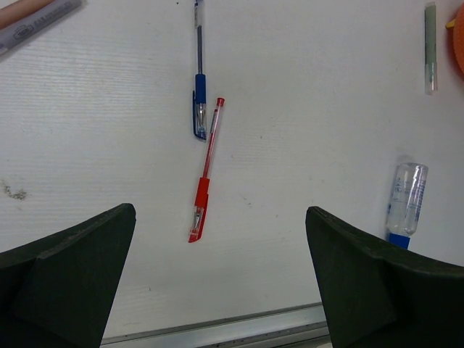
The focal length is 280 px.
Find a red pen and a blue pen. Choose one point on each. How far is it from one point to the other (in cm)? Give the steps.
Red pen: at (201, 191), depth ~ 28.3 cm
Blue pen: at (199, 105), depth ~ 28.1 cm
Gap across the image ~ 8.6 cm
Depth gap = 28.3 - 28.1 = 0.2 cm
Total distance = sqrt(gap across the image**2 + depth gap**2) = sqrt(8.6**2 + 0.2**2) = 8.6 cm
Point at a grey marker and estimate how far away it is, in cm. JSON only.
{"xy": [22, 30], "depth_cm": 23.4}
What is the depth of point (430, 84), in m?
0.379
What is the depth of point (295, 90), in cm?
31.9
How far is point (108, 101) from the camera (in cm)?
26.1
